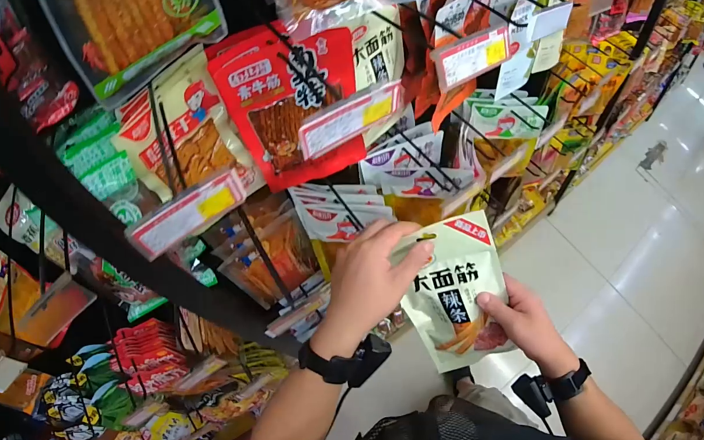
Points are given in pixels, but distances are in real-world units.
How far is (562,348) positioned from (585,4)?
30.63 inches

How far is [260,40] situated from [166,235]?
0.916 feet

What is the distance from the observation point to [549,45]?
0.587m

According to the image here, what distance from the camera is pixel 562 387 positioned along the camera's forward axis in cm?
36.9

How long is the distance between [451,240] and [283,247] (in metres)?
0.395

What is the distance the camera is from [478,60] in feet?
1.007

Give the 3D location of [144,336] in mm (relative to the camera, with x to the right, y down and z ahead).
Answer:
(-400, 219, 569)

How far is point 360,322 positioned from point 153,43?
0.346 meters

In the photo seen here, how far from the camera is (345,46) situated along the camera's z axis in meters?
0.416

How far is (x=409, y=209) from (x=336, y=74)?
387mm

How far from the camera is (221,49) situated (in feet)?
1.404

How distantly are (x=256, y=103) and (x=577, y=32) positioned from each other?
0.791 metres

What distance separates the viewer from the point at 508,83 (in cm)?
59.1

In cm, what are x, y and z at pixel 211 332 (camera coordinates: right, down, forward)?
(-29.0, 22.4, 65.8)

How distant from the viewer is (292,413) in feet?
1.142

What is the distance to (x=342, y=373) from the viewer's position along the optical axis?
1.220ft

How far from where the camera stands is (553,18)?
0.328 m

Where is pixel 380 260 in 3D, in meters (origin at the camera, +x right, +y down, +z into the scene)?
(0.028, 0.041, 0.362)
